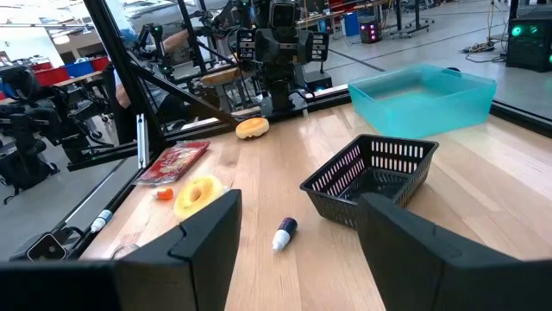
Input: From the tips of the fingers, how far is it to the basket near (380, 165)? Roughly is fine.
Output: ~34 cm.
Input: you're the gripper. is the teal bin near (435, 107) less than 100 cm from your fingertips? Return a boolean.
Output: True
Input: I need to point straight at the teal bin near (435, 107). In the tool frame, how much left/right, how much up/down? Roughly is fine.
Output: 24 cm to the right / 3 cm down.
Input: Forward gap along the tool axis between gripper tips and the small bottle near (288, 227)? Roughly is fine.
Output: ~19 cm.
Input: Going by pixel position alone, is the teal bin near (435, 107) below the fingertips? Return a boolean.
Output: False.
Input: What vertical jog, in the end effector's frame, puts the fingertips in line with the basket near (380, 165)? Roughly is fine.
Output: 11 cm down.
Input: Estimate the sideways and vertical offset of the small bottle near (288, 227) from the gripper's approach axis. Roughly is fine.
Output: 1 cm to the right / 15 cm down.
